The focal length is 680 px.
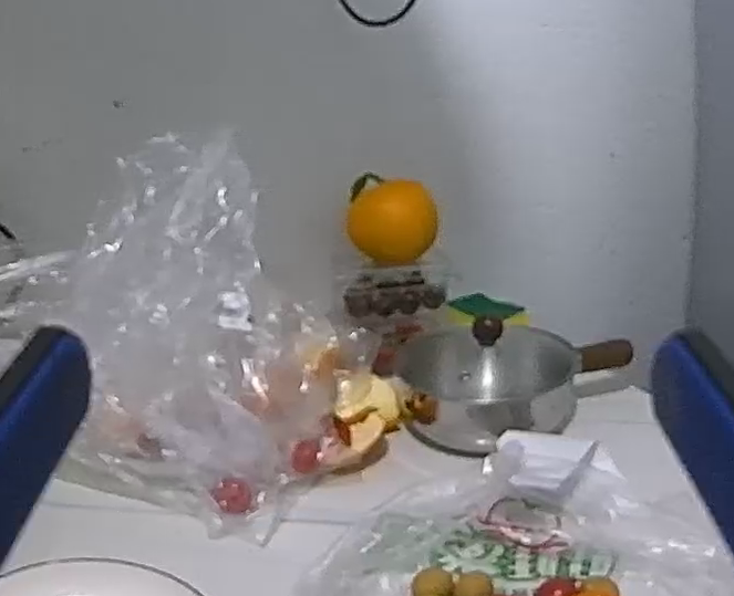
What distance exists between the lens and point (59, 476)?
533 millimetres

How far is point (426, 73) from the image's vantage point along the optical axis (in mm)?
785

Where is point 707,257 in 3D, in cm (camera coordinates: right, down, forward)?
(39.6, -3.2, 72.0)

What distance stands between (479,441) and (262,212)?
370mm

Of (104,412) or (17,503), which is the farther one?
(104,412)

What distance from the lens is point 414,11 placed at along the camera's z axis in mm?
757

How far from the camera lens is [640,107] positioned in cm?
90.1

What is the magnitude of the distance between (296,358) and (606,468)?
10.34 inches

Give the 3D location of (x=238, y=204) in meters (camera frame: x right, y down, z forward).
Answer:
(-0.101, -0.072, 0.521)

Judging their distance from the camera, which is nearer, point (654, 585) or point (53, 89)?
point (654, 585)

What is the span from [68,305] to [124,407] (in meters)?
0.112

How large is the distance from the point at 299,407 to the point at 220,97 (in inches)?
14.66

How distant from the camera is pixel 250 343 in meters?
0.526

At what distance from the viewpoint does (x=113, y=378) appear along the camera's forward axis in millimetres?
462

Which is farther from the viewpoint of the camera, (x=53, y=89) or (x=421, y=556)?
(x=53, y=89)

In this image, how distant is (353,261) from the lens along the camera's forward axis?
0.754 m

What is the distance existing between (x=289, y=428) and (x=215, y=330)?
0.319 ft

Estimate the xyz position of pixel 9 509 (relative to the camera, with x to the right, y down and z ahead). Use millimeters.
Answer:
(-49, 32, 84)

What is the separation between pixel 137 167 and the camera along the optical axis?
1.760 ft

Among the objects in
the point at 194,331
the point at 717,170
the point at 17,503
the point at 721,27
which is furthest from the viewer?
the point at 717,170

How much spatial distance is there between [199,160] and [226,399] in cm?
18.2

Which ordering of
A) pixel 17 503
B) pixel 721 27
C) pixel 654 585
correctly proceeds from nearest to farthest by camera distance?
pixel 17 503 < pixel 654 585 < pixel 721 27

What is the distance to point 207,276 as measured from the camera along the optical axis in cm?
50.4
